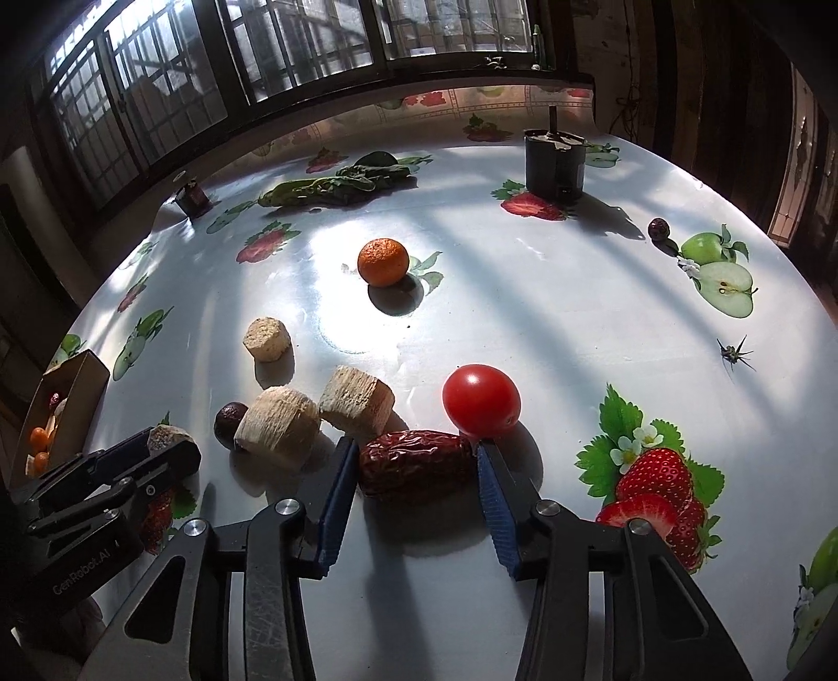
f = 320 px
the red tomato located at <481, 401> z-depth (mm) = 114
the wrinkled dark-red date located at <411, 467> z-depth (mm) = 110
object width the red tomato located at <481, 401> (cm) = 2.8
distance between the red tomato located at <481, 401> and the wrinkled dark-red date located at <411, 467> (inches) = 1.4
